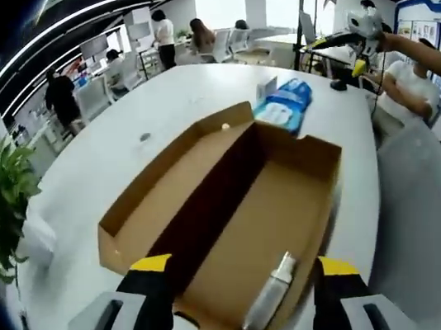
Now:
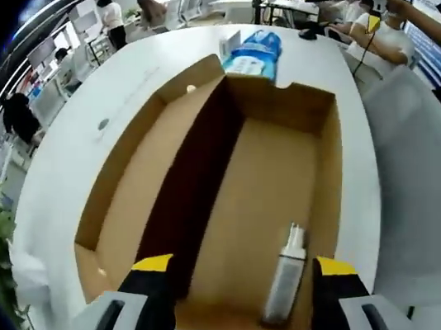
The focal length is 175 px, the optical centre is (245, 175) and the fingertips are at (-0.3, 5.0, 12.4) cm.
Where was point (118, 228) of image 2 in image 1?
[141, 225]
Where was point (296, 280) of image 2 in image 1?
[278, 300]
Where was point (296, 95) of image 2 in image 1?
[308, 146]
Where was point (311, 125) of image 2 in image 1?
[321, 173]
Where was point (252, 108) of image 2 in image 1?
[274, 152]
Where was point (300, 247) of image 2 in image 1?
[288, 272]
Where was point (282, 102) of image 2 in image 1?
[299, 150]
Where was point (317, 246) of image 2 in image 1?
[302, 272]
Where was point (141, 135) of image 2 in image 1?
[178, 157]
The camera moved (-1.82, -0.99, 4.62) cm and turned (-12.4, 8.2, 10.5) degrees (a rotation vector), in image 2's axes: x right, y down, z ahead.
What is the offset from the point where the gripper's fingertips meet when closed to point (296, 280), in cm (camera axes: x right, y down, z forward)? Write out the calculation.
Match in image 1: (278, 300)
Lens distortion: too large to triangulate
Estimated depth: about 15.2 cm
Right of the camera: about 5.4 cm
Down from the camera: about 10.8 cm
Offset = (right, down, depth) - fingertips = (5.4, 10.8, 15.2) - (-0.3, 5.0, 12.4) = (5.7, 5.8, 2.8) cm
Would closing now pinch that exact spot? no
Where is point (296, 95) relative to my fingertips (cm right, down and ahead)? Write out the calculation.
Match in image 1: (308, 146)
Lens distortion: too large to triangulate
Estimated depth: about 21.4 cm
Right of the camera: about 7.1 cm
Down from the camera: about -11.0 cm
Offset = (right, down, depth) - fingertips = (7.1, -11.0, 21.4) - (-0.3, 5.0, 12.4) = (7.4, -16.0, 9.0) cm
Would closing now pinch that exact spot? no
